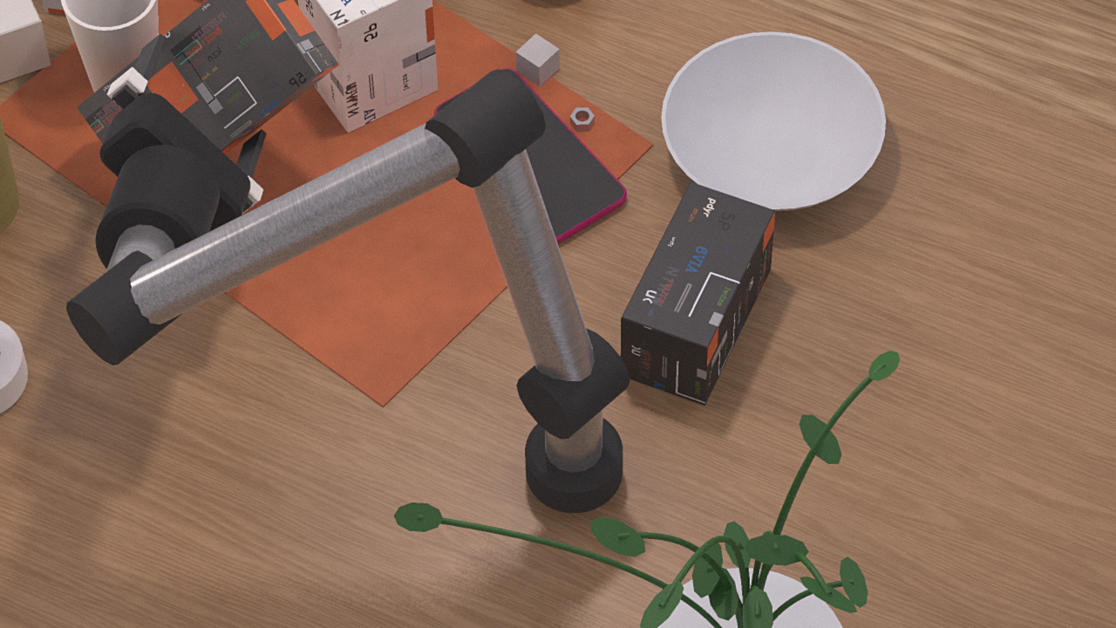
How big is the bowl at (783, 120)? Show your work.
Real size ≈ 16.5 cm
Edge pixels: (671, 82), (878, 153)
Size in the image = √((878 − 671)² + (153 − 82)²) = 219 px
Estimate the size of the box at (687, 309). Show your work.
Real size ≈ 14.9 cm
Edge pixels: (651, 386), (741, 199)
Size in the image = √((741 − 651)² + (386 − 199)²) = 208 px
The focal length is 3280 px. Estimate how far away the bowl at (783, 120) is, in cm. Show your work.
Depth = focal length × real size / size in the image = 3280 × 16.5 / 219 = 247.1 cm
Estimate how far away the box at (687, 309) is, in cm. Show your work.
Depth = focal length × real size / size in the image = 3280 × 14.9 / 208 = 235.0 cm
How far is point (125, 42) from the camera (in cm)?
241.6
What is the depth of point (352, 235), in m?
2.431
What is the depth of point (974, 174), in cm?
245.9
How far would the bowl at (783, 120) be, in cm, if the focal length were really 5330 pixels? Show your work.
Depth = focal length × real size / size in the image = 5330 × 16.5 / 219 = 401.6 cm
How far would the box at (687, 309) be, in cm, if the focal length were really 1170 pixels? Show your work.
Depth = focal length × real size / size in the image = 1170 × 14.9 / 208 = 83.8 cm
